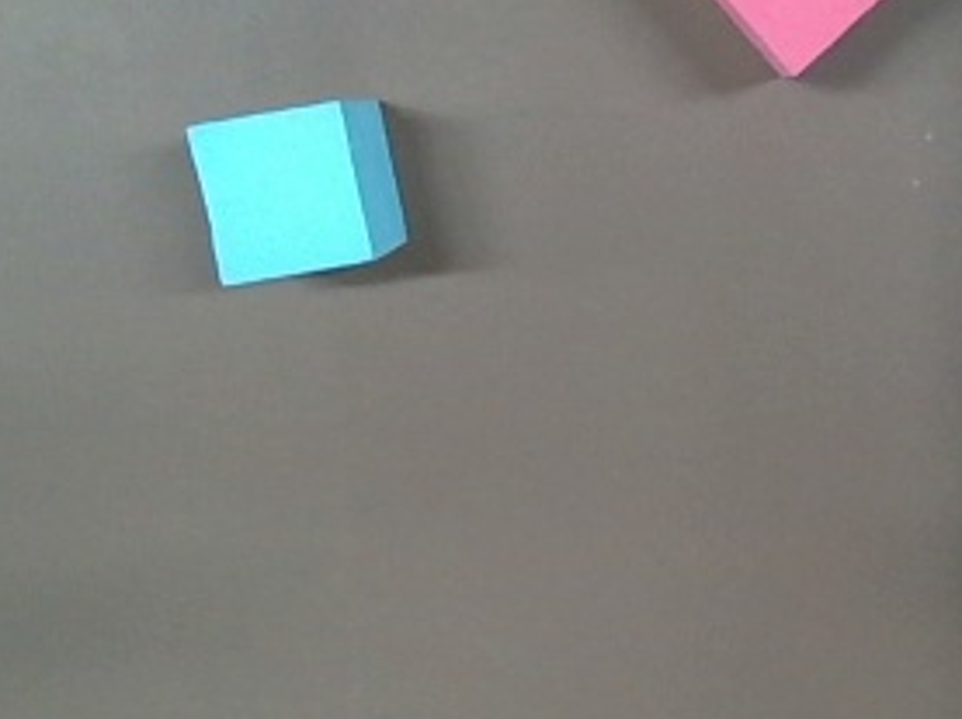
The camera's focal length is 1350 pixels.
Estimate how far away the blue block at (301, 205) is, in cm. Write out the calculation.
Actual size ≈ 5.8 cm
Opposite edges: (283, 112), (315, 272)
Apparent size = sqrt((315 - 283)^2 + (272 - 112)^2) = 163 px
Distance = focal length * actual size / apparent size = 1350 * 5.8 / 163 = 48.0 cm
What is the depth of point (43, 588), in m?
0.589
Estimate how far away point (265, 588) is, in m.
0.587
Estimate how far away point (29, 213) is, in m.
0.557
